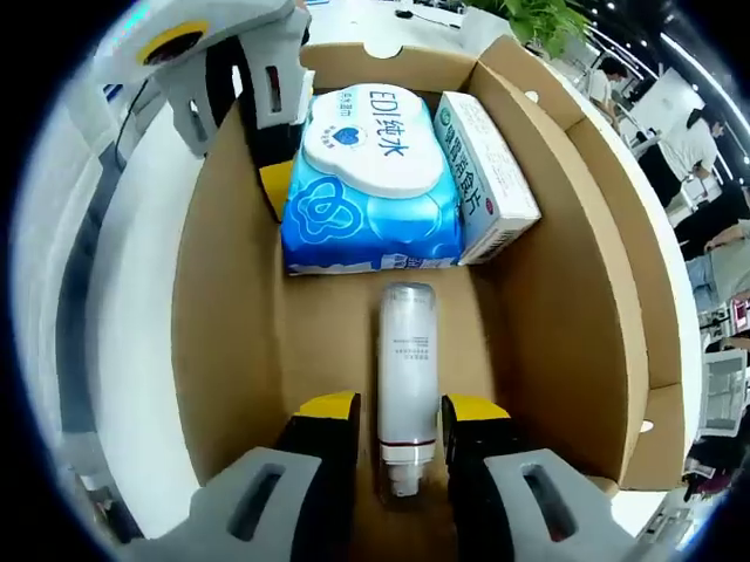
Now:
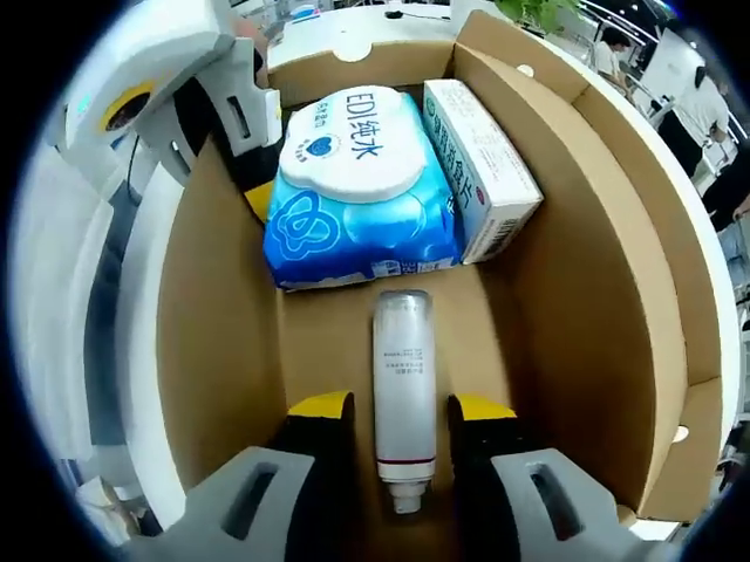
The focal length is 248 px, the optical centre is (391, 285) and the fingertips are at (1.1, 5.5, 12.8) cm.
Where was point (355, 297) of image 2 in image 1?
[357, 286]
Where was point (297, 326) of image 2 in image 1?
[298, 310]
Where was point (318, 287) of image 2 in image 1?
[323, 273]
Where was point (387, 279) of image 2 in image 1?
[391, 271]
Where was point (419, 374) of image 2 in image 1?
[424, 360]
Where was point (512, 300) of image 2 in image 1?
[499, 302]
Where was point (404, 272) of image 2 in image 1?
[408, 266]
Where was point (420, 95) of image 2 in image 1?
[434, 103]
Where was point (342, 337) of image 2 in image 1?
[344, 323]
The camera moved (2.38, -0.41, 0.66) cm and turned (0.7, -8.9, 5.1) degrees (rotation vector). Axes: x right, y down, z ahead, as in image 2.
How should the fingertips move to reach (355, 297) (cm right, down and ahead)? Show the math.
Match in image 1: (357, 286)
Lens distortion: small
With the camera's turn undone = (357, 286) rotated by (-0.7, 8.9, -5.1) degrees = (396, 290)
Parallax in x = 396 - 355 = 41 px
Pixels from centre = 396 - 391 = 5 px
Depth = (focal length · move right - pixels from centre · move ahead) / parallax = (248 · 2.38 - 5 · 0.66) / 41 = (590.24 - 3.3) / 41 = 586.94 / 41 = 14.3 cm
Right of the camera = (x - centre x) · depth / focal length = (355 - 391) · 14.3 / 248 = -2.1 cm
Down from the camera = (y - centre y) · depth / focal length = (297 - 285) · 14.3 / 248 = 0.7 cm
From the fingertips = (right, down, depth) - fingertips = (-2.1, 0.7, 14.3) - (1.1, 5.5, 12.8) = (-3.2, -4.8, 1.5) cm
Would closing now pinch that exact spot? no
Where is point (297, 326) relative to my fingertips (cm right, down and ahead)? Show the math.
Match in image 1: (298, 310)
Lens distortion: small
With the camera's turn undone = (298, 310) rotated by (-0.7, 8.9, -5.1) degrees = (342, 318)
Parallax in x = 342 - 297 = 45 px
Pixels from centre = 342 - 391 = -49 px
Depth = (focal length · move right - pixels from centre · move ahead) / parallax = (248 · 2.38 - (-49) · 0.66) / 45 = (590.24 - (-32.34)) / 45 = 622.58 / 45 = 13.8 cm
Right of the camera ≈ -5.6 cm
Down from the camera ≈ 2.4 cm
From the fingertips = (right, down, depth) - fingertips = (-5.6, 2.4, 13.8) - (1.1, 5.5, 12.8) = (-6.7, -3.1, 1.0) cm
Would closing now pinch that exact spot? no
